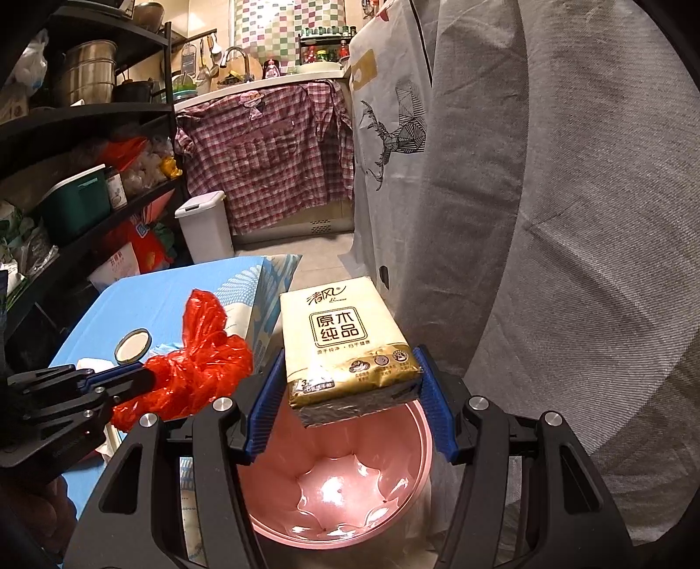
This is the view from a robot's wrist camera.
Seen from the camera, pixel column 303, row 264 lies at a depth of 45.4 inches.
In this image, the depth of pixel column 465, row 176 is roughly 8.7 inches.
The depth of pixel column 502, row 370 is 8.8 inches.
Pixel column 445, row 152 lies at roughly 8.9 inches from the camera.
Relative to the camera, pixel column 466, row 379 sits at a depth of 12.1 inches.
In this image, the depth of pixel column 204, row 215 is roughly 37.8 inches.
